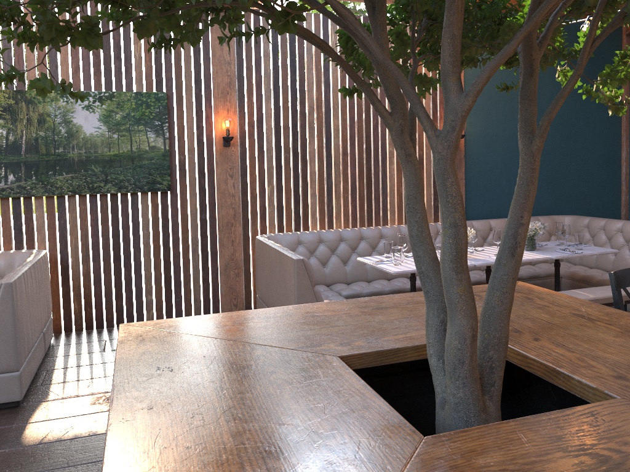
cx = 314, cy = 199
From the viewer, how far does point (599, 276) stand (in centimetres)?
579

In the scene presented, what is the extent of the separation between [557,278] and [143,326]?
4.68 m

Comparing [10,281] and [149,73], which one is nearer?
[10,281]

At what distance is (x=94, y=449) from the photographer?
10.1ft

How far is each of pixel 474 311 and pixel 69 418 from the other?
3092mm

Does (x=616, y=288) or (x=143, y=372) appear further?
(x=616, y=288)

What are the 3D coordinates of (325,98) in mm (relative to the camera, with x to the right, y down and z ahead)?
(112, -1115, 6022)

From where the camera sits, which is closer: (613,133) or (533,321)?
(533,321)

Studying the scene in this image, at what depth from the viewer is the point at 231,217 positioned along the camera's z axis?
18.9 feet

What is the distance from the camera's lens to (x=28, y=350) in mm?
3914

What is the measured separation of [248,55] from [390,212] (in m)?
2.38

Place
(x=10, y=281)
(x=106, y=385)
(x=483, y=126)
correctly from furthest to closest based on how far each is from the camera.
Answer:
1. (x=483, y=126)
2. (x=106, y=385)
3. (x=10, y=281)

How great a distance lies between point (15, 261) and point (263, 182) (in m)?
2.47

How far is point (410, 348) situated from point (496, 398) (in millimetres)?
322

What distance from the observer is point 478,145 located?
22.0 feet

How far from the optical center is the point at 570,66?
708 centimetres

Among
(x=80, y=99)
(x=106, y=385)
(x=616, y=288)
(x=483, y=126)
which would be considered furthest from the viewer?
(x=483, y=126)

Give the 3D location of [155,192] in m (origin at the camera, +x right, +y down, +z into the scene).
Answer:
(-1.62, -0.07, 5.51)

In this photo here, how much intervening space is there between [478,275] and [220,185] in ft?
9.80

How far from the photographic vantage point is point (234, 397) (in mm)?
1342

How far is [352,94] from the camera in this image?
2.03 meters

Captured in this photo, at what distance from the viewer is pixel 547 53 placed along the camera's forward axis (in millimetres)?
2091

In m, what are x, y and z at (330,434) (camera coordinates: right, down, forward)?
(0.03, 0.49, 1.14)
